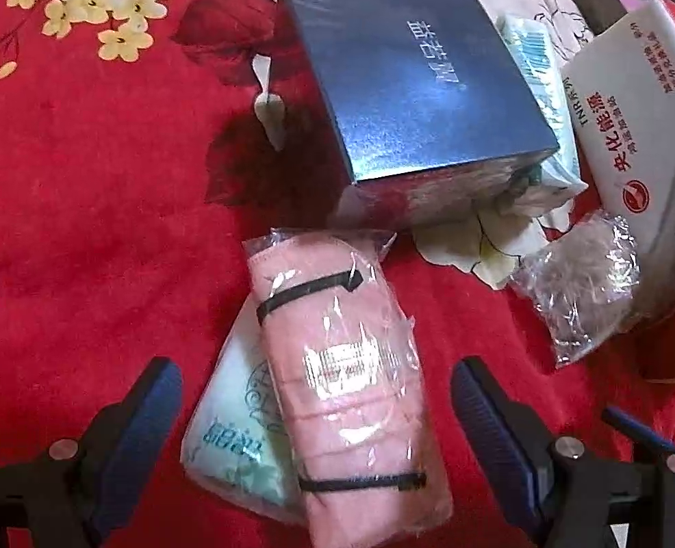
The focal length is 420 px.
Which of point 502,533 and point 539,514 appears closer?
point 539,514

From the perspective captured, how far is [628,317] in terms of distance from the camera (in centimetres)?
15.5

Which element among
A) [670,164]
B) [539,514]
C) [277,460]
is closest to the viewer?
[539,514]

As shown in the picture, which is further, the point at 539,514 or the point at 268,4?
the point at 268,4

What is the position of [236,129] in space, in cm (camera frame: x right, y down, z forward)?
(-4.0, -5.7, 15.7)

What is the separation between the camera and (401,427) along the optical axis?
111 mm

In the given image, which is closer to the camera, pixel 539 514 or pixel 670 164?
pixel 539 514

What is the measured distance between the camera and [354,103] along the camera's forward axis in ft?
0.339

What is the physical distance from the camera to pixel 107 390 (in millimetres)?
129

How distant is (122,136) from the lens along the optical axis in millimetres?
140

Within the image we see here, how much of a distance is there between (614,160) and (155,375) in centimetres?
21.5

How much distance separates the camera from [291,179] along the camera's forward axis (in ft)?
0.515

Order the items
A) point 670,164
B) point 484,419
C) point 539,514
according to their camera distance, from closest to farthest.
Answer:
point 539,514 → point 484,419 → point 670,164

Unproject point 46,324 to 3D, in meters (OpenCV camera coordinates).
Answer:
(-0.104, 0.020, 0.125)

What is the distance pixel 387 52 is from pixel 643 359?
0.197 meters

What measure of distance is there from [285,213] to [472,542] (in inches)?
6.11

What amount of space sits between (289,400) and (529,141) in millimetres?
102

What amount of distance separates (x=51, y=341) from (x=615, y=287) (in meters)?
0.223

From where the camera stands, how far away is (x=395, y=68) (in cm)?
10.8

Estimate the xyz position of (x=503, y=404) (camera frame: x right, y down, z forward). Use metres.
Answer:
(0.040, 0.032, 0.092)

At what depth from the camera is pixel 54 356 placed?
125 millimetres

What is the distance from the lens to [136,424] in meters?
0.083

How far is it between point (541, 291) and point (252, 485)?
135 mm
